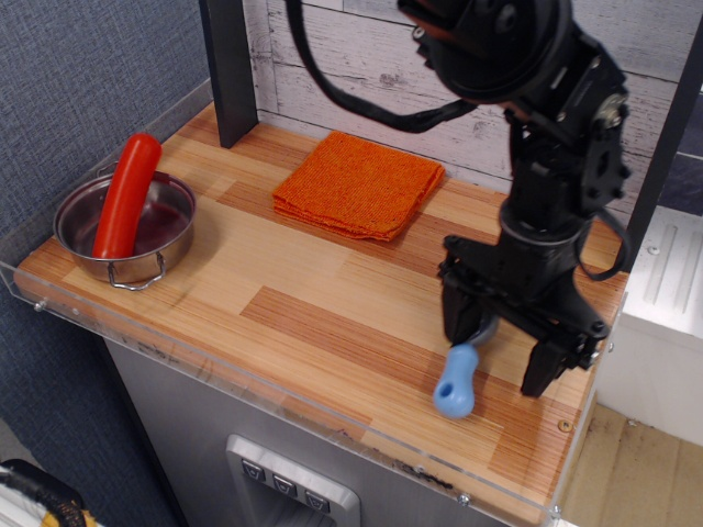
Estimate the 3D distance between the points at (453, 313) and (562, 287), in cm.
6.7
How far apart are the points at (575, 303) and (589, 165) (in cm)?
9.3
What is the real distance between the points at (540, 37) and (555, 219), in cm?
11.7
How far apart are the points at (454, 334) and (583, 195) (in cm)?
13.8
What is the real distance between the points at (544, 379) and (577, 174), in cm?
12.2
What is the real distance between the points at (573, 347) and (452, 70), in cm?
18.4
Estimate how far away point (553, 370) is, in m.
0.36
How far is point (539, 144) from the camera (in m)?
0.32
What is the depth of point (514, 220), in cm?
32.8
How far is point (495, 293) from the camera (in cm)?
37.9
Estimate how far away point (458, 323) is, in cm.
39.8
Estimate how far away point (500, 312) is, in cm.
37.9
